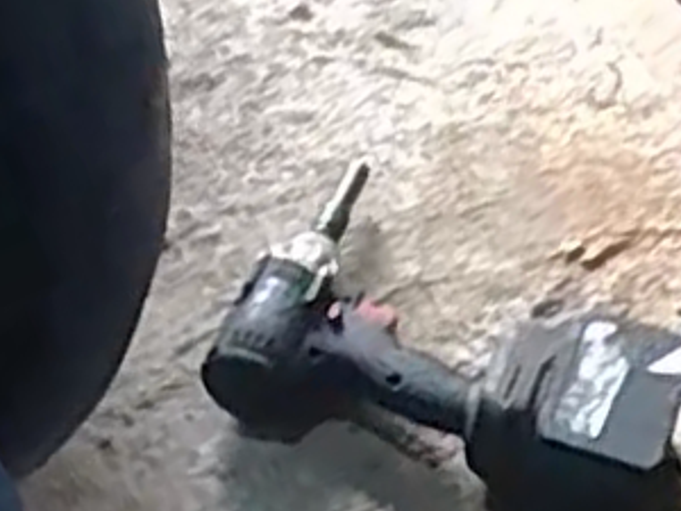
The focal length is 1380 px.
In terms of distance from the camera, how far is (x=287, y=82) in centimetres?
104.6

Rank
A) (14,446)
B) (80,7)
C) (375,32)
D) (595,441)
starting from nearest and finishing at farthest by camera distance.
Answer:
(80,7) < (14,446) < (595,441) < (375,32)

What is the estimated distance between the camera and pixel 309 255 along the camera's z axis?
84.7 centimetres

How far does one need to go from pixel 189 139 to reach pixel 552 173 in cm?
25.7

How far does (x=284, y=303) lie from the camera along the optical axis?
2.679ft

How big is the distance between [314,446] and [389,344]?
7.5 centimetres

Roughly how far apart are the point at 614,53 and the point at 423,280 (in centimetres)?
28.2

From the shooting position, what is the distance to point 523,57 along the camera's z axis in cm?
107.4

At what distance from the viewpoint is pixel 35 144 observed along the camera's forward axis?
0.57 m

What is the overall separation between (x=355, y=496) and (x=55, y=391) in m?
0.24

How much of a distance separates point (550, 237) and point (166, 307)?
26.3cm

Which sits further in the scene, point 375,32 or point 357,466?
point 375,32

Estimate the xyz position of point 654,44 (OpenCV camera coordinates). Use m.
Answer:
(0.241, -0.162, 1.082)

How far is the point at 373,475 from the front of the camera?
804 mm

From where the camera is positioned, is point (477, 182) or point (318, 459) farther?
point (477, 182)

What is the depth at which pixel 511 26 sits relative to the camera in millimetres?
1102

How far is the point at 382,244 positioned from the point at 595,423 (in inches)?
9.23

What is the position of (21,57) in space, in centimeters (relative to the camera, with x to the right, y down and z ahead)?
(-13.1, -8.1, 56.3)

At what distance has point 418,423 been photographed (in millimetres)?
814

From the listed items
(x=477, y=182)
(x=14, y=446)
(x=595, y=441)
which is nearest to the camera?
(x=14, y=446)

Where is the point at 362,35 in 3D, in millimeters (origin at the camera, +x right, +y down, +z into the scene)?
(17, -172, 1087)

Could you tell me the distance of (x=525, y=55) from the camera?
1076 millimetres

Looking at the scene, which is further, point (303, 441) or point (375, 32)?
point (375, 32)
